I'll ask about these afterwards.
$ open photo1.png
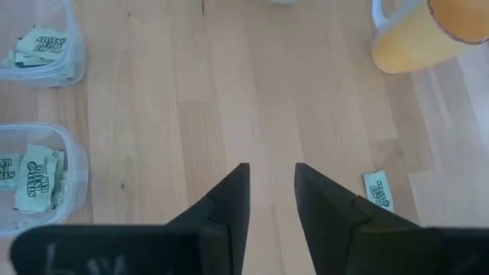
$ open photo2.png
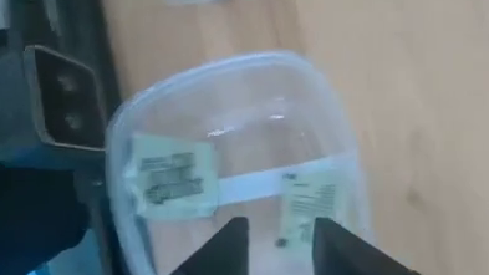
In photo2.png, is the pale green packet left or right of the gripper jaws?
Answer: left
